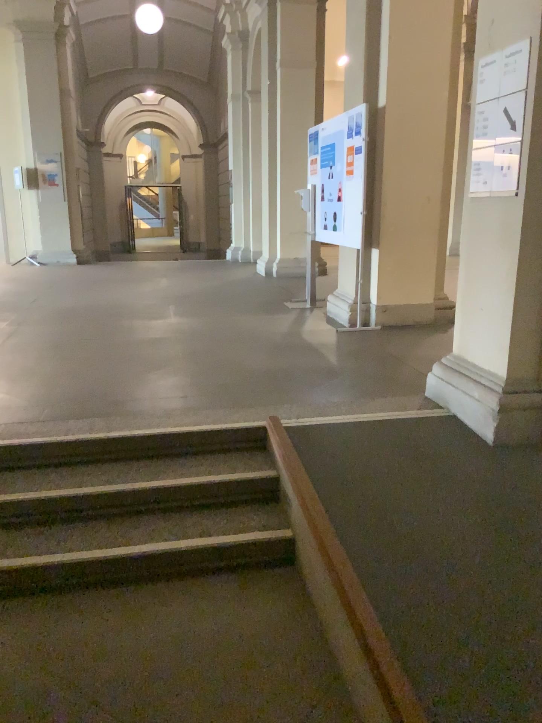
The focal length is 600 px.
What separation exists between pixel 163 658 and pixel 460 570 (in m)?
1.06

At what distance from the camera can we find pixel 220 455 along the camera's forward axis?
305cm

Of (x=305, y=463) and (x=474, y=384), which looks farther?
(x=474, y=384)

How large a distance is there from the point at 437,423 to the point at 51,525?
1968mm

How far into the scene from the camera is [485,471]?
269 centimetres

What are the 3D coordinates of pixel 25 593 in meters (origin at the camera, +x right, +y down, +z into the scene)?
(-0.97, 0.95, 2.37)

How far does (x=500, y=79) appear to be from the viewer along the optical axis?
9.24 feet

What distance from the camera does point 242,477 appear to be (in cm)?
284

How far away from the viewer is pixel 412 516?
2.35m

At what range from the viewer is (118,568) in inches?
97.0

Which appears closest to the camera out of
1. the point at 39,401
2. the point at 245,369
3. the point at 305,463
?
the point at 305,463

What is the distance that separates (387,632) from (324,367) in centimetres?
249

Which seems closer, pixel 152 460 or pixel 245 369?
pixel 152 460

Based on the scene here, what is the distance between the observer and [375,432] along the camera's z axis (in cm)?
306

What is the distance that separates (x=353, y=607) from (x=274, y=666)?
0.43m

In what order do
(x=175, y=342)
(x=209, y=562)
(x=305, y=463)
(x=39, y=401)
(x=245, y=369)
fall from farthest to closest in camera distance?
(x=175, y=342) → (x=245, y=369) → (x=39, y=401) → (x=305, y=463) → (x=209, y=562)

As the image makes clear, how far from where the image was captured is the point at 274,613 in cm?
228

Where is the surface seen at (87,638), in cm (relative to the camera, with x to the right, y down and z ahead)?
(-65, 102, 214)

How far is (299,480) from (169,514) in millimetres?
654

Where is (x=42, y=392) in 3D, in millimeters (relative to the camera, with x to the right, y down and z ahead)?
(-1401, 240, 3688)

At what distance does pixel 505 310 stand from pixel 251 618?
178cm

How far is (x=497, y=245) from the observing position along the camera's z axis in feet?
9.63

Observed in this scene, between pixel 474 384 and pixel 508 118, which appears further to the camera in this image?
pixel 474 384
